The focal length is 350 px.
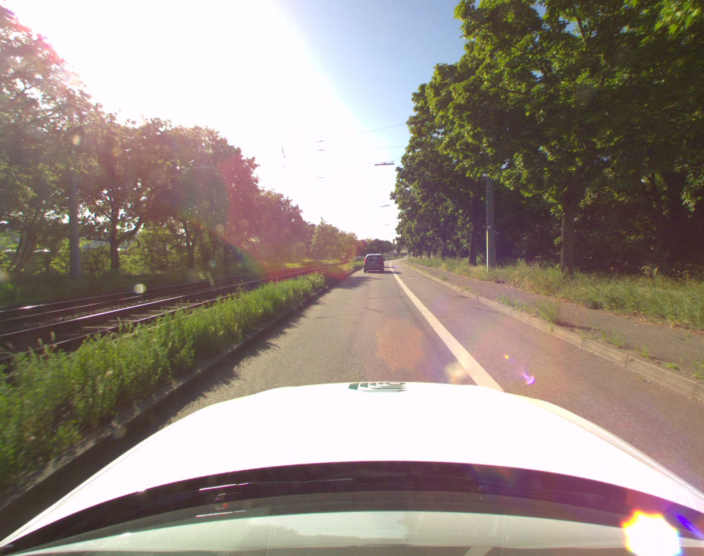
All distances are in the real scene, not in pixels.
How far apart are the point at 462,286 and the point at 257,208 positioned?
2906 centimetres

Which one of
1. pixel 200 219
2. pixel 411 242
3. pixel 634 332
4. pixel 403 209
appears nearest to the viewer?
pixel 634 332

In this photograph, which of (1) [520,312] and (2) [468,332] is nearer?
(2) [468,332]

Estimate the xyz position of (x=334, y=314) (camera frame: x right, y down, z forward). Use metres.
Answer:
(-0.40, 0.87, 8.78)

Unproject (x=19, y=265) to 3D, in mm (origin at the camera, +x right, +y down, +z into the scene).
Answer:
(-41102, -1704, 45806)

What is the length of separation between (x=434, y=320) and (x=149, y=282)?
1483 cm

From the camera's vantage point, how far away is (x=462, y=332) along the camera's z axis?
6577 mm

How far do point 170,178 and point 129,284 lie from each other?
18.0m

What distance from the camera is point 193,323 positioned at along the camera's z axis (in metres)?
5.26

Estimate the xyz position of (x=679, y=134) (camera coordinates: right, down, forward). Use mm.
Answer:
(6132, -2641, 5957)

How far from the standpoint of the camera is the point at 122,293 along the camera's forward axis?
42.9 feet

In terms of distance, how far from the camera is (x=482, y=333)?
653 cm

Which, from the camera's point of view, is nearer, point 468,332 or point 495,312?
point 468,332

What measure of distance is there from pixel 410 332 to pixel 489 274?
12.5 meters

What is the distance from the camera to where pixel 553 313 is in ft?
22.3

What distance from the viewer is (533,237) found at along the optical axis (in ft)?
76.6

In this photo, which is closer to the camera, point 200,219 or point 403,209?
point 403,209

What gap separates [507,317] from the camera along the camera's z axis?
26.6 feet

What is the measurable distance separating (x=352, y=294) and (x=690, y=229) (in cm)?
1675

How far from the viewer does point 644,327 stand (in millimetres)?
5984

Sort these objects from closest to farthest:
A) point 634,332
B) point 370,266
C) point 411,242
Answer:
point 634,332 < point 370,266 < point 411,242

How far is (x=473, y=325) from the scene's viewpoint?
7.26 m

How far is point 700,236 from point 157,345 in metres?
20.4
